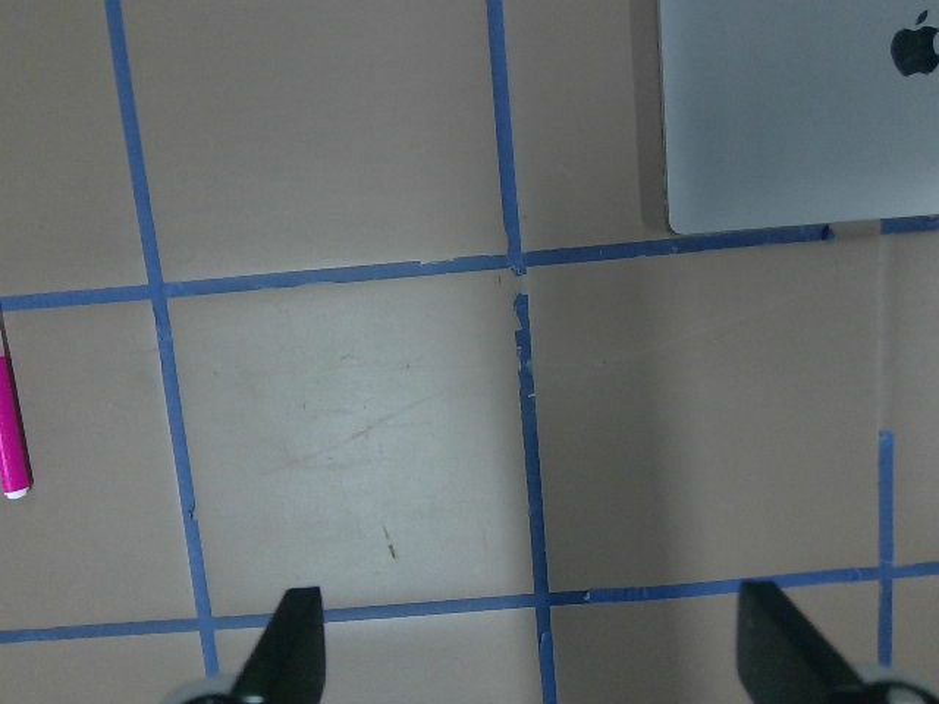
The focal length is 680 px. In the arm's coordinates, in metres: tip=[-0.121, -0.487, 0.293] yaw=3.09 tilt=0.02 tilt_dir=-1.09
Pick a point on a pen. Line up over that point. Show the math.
Pen: at (6, 426)
Spot straight below the gripper: (498, 394)
Offset right in the image: about -0.336 m
Offset up in the image: about -0.014 m
Image right, in the arm's axes = (cos(yaw), sin(yaw)) = (cos(3.09), sin(3.09)) = (-0.999, 0.052)
Image up, in the arm's axes = (-sin(yaw), cos(yaw)) = (-0.052, -0.999)
Move = offset right * image right + offset up * image up = -0.336 * (-0.999, 0.052) + (-0.014) * (-0.052, -0.999) = (0.336, -0.003) m
New position = tip + move = (-0.121, -0.487) + (0.336, -0.003) = (0.215, -0.490) m
Distance to move = sqrt(0.336^2 + (-0.003)^2) = 0.336 m
Lined up already (within 0.02 m)? 0.336 >= 0.02, so no
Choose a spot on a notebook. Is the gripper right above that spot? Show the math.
Notebook: at (794, 118)
Spot straight below the gripper: (498, 394)
Offset right in the image: about 0.188 m
Offset up in the image: about 0.174 m
Image right, in the arm's axes = (cos(yaw), sin(yaw)) = (cos(3.09), sin(3.09)) = (-0.999, 0.052)
Image up, in the arm's axes = (-sin(yaw), cos(yaw)) = (-0.052, -0.999)
Move = offset right * image right + offset up * image up = 0.188 * (-0.999, 0.052) + 0.174 * (-0.052, -0.999) = (-0.197, -0.164) m
New position = tip + move = (-0.121, -0.487) + (-0.197, -0.164) = (-0.318, -0.651) m
Distance to move = sqrt((-0.197)^2 + (-0.164)^2) = 0.256 m
Lined up (within 0.02 m)? 0.256 >= 0.02, so no
